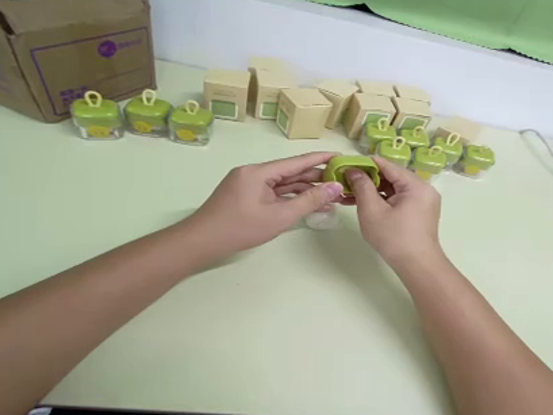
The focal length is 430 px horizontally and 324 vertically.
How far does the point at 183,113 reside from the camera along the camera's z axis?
518mm

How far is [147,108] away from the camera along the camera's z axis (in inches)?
20.57

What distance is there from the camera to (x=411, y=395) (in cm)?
32.5

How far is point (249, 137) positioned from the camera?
1.835ft

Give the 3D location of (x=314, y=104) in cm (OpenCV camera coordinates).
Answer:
(4.8, -16.6, 52.4)

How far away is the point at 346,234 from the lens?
1.420ft

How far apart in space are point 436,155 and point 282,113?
21.7 centimetres

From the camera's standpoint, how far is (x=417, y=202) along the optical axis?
0.331m

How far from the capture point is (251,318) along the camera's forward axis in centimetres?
38.3

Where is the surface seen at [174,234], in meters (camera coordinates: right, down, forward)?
(-0.070, 0.025, 0.329)

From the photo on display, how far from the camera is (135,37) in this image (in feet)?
1.756

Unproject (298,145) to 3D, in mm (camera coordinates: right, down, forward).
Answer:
(32, -107, 568)

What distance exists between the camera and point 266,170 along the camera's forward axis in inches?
13.65
